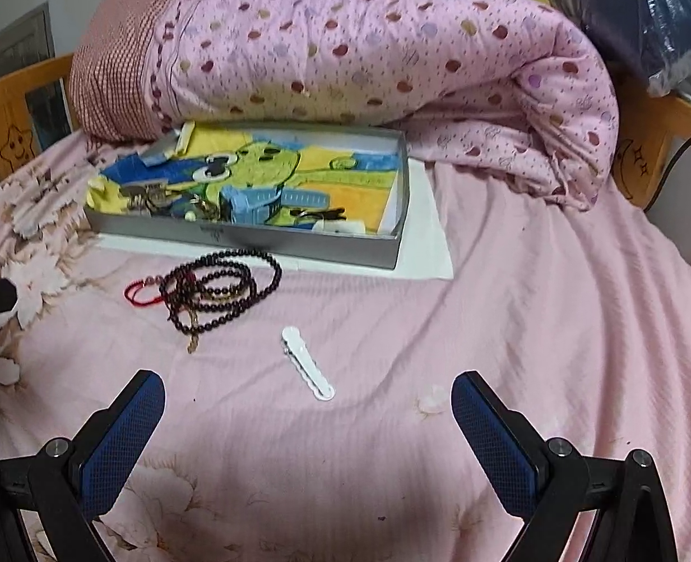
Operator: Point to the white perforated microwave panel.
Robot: Not found.
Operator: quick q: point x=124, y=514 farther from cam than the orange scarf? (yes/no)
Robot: Can't see any orange scarf.
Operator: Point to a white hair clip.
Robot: x=308, y=372
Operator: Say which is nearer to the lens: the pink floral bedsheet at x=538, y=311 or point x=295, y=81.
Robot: pink floral bedsheet at x=538, y=311
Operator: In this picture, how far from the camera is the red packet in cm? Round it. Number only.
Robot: Not in frame.
